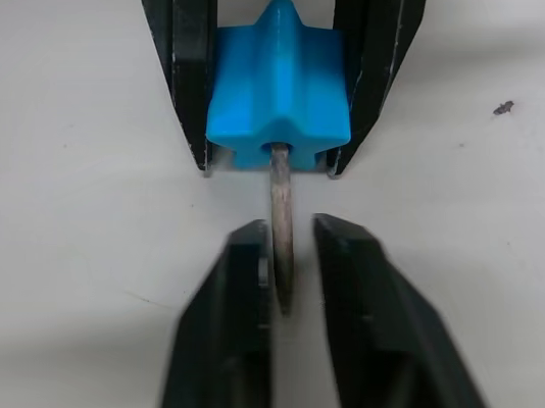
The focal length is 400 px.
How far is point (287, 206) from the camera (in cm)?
10.2
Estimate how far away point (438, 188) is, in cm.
10.4
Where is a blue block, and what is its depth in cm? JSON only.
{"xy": [279, 92], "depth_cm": 8.5}
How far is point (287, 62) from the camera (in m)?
0.086
